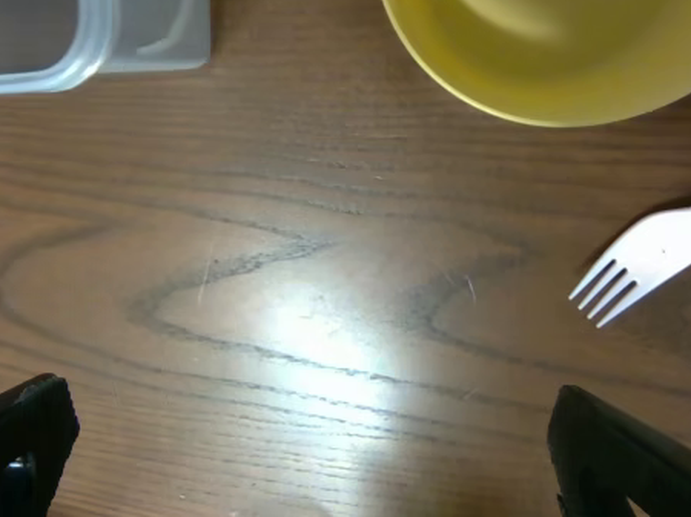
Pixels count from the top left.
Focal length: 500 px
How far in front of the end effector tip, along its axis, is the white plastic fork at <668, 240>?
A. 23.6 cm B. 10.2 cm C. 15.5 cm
B
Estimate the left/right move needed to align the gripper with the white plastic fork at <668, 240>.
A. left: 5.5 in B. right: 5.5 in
B
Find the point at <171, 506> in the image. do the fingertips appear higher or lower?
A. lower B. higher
B
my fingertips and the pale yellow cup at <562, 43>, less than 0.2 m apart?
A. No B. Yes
B
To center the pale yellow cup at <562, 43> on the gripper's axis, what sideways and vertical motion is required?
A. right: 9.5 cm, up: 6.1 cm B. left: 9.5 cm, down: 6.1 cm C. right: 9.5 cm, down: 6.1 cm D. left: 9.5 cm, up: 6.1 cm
A
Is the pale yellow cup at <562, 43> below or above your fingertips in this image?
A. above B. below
A
